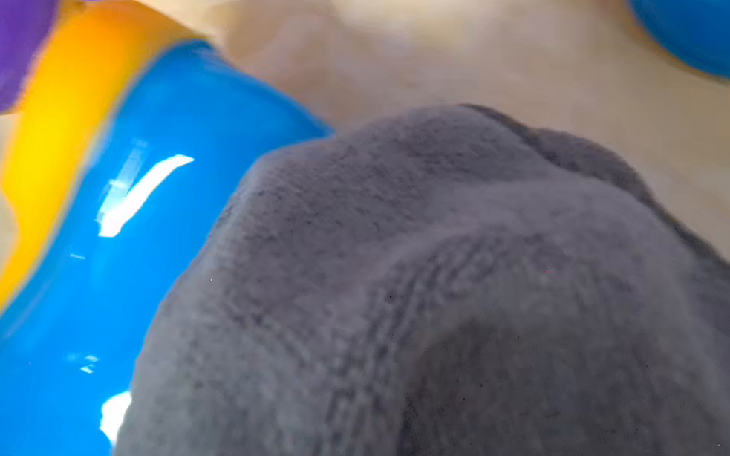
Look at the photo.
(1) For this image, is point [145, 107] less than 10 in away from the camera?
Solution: yes
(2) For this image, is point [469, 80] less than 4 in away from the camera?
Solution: no
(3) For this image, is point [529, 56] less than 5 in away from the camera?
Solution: no
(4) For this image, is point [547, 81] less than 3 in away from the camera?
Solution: no
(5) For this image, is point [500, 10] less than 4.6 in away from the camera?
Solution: no
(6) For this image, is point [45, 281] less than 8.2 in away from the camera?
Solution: yes
